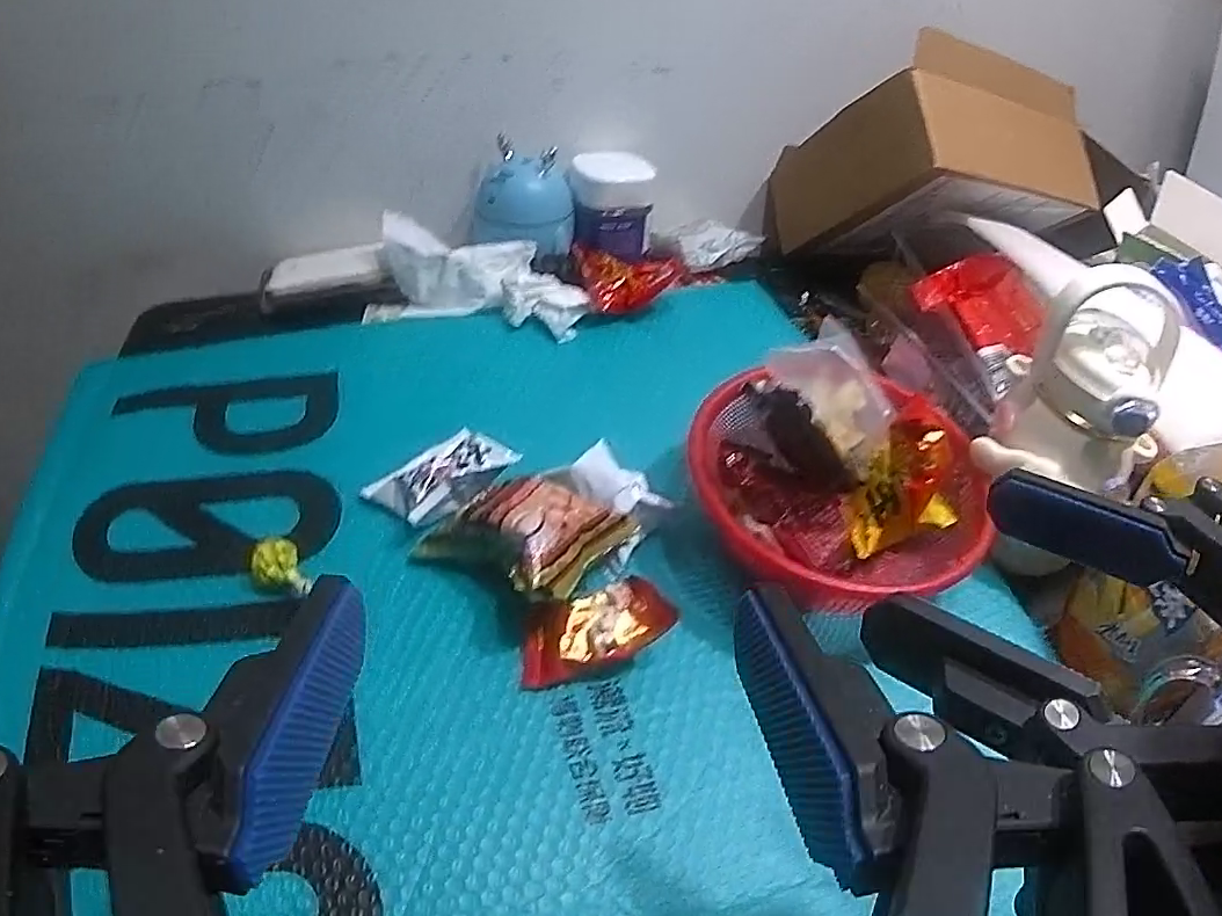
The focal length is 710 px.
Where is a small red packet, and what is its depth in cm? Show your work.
Location: (601, 629)
Edges: (522, 654), (671, 603)
Size in pixels = √((671 - 522)² + (654 - 603)²) = 157 px
True size ≈ 7.5 cm
Distance = focal length × true size / size in pixels = 710 × 7.5 / 157 = 33.9 cm
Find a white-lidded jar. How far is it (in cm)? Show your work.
Location: (613, 184)
Edges: (574, 199), (650, 209)
Size in pixels = √((650 - 574)² + (209 - 199)²) = 77 px
True size ≈ 6.6 cm
Distance = focal length × true size / size in pixels = 710 × 6.6 / 77 = 60.9 cm
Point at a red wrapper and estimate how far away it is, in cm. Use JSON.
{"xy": [619, 284], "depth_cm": 55.8}
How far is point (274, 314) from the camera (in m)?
0.57
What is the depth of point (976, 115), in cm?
45.3
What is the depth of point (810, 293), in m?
0.63
